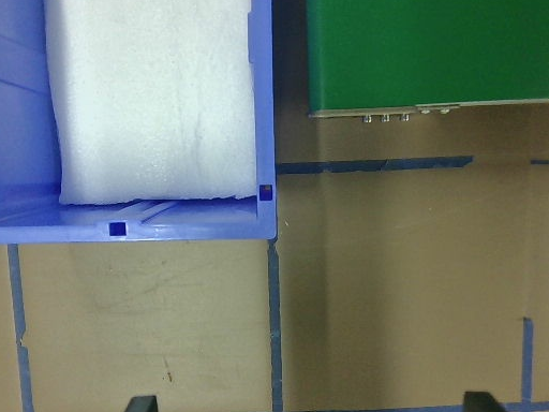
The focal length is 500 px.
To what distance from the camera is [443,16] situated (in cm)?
37.4

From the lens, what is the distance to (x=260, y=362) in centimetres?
47.0

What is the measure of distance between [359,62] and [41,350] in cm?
38.6

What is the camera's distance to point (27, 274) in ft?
1.50

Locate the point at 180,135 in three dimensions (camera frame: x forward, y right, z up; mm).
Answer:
(415, -78, 58)

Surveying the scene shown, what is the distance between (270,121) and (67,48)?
206 mm

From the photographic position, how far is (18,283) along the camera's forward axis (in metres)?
0.46

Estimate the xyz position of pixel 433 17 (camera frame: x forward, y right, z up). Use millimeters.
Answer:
(374, 117, 139)

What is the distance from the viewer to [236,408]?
474 millimetres

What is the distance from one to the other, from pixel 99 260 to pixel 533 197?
40.4 cm

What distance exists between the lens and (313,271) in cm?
46.3

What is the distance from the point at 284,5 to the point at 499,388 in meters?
0.41

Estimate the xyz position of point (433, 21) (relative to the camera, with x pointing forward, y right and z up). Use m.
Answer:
(0.374, 0.117, 0.136)

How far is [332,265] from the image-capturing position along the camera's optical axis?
462 millimetres

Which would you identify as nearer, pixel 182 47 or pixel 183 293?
pixel 182 47

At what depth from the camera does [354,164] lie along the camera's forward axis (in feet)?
1.49

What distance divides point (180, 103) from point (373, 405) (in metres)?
0.33

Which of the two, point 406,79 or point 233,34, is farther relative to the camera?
point 233,34

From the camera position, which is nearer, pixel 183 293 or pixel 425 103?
pixel 425 103

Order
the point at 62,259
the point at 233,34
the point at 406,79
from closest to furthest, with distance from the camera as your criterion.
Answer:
the point at 406,79
the point at 233,34
the point at 62,259

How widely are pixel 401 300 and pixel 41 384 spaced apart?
35.4cm

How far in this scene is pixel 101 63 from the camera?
40.9 cm

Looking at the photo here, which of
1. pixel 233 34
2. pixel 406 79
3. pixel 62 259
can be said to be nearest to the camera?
pixel 406 79
